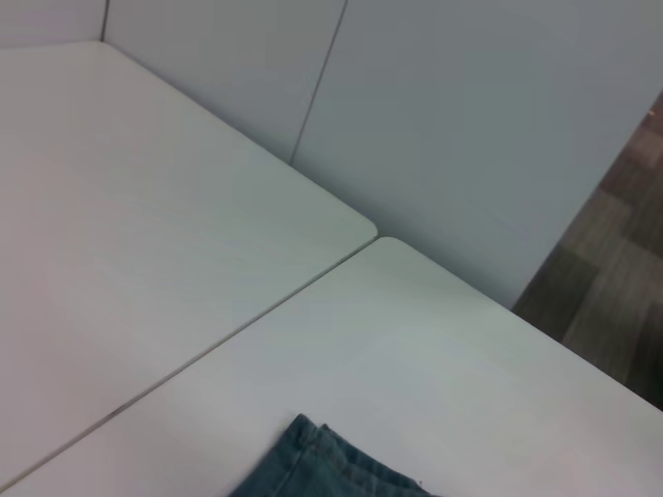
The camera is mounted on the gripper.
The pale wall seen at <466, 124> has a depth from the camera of 77 cm.
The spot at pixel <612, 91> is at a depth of 67 cm.
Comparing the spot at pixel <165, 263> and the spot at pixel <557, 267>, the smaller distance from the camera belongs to the spot at pixel <165, 263>.
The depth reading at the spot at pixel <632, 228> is 295 cm.
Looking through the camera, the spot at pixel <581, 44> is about 67 cm away.
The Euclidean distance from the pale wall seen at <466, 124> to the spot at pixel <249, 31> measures 34 cm.
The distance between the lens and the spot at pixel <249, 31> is 89 cm.
